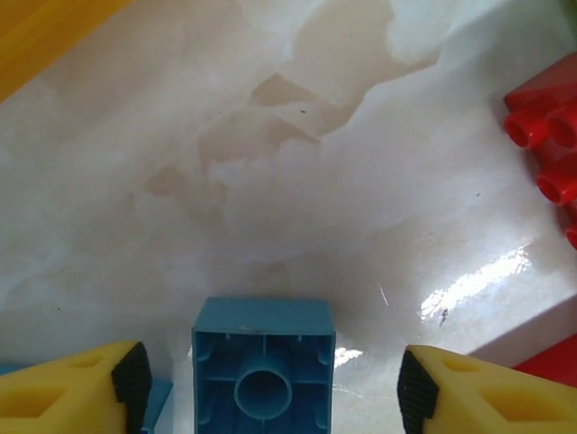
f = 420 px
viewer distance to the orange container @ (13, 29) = 0.07 m.
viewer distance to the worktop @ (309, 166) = 0.11 m.
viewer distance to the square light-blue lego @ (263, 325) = 0.10 m.
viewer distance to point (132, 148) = 0.11 m.
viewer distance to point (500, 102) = 0.11 m.
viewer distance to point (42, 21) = 0.07 m.
